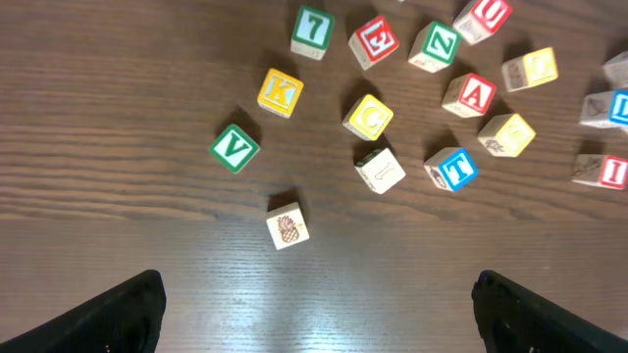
If the plain-topped cube at (380, 171) should be pushed toward the yellow-topped cube at (282, 87), do the fingers go on its right or left side in the camera image? -> right
If the photo were rotated 90 degrees counterclockwise, would the plain-topped cube at (380, 171) appear below or above the yellow-topped cube at (282, 87)? -> above
Measuring distance in pixels from the image's bottom edge, which of the yellow-topped cube at (282, 87) or the plain-topped cube at (380, 171) is closer? -> the plain-topped cube
Viewed upside down, would the plain-topped cube at (380, 171) look higher in the photo than the yellow-topped cube at (282, 87)? -> yes
